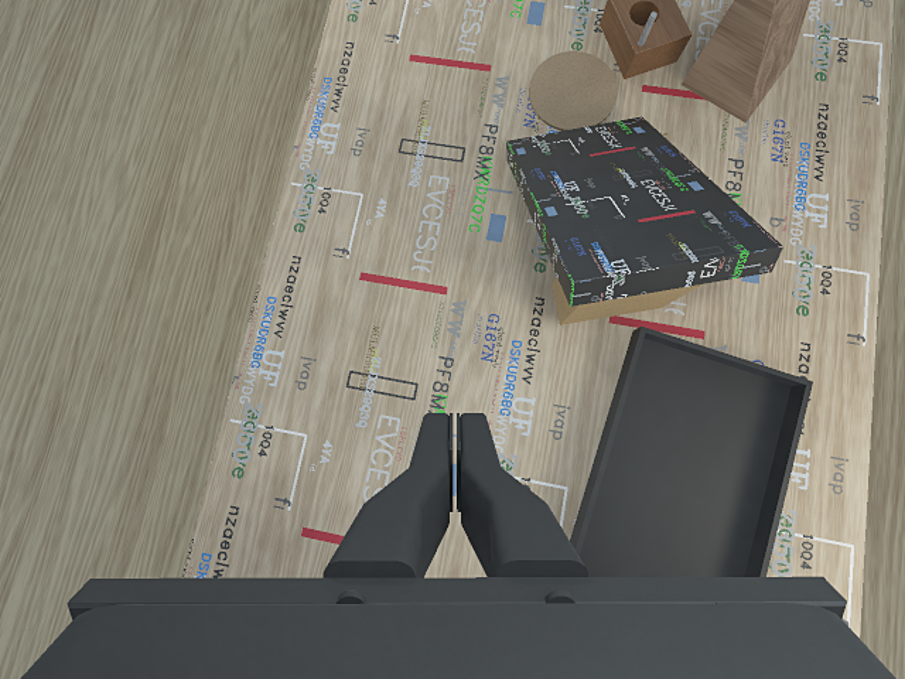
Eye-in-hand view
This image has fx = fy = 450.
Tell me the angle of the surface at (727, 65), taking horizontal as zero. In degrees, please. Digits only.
90
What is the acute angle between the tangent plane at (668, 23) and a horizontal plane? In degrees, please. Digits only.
0
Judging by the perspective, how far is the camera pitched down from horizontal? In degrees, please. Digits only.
81
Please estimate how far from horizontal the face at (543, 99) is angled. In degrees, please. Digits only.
0
